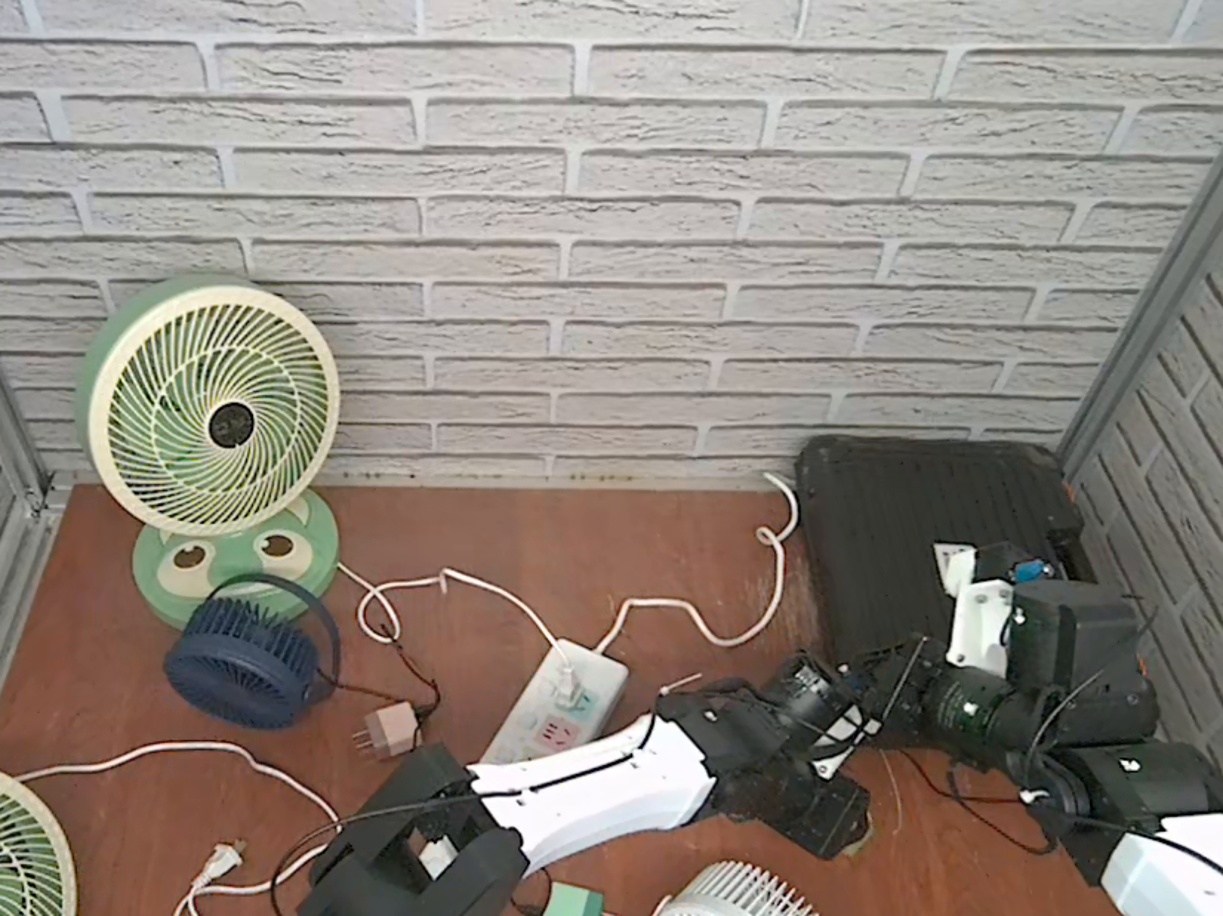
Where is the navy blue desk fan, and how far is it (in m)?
(240, 660), 0.929 m
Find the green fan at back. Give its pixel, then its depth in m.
(210, 401), 0.930 m
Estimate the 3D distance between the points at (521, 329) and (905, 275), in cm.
38.4
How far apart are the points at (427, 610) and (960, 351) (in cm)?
62.3
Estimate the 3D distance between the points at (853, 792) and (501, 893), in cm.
38.1
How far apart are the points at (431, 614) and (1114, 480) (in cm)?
75.7
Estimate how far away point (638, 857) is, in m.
0.949
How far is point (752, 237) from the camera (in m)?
1.028
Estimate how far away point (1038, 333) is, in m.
1.110
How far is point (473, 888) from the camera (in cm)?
56.8
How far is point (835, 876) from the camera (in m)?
0.937
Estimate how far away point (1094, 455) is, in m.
1.188
